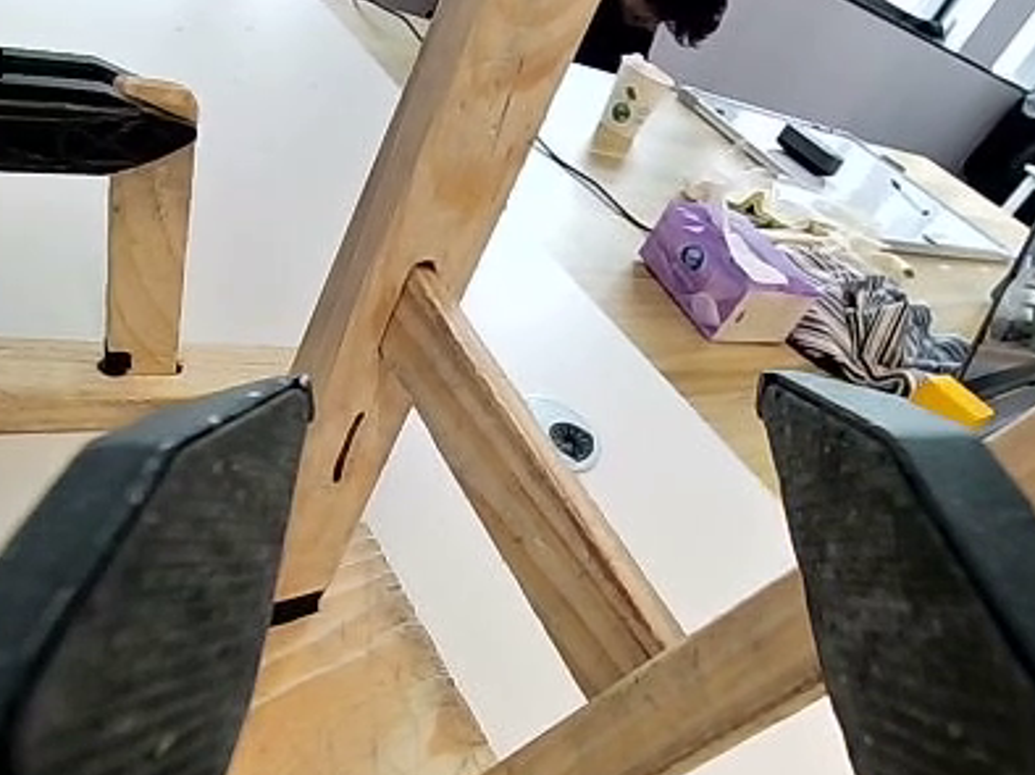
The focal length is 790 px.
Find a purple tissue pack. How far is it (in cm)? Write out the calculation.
Pixel: (731, 282)
Edges: (659, 220), (788, 332)
Size in the image = √((788 − 659)² + (332 − 220)²) = 171 px
True size ≈ 14.4 cm
Distance = focal length × true size / size in the image = 790 × 14.4 / 171 = 66.5 cm
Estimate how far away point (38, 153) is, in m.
0.244
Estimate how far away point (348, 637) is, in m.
0.268
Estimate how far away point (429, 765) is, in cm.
24.4
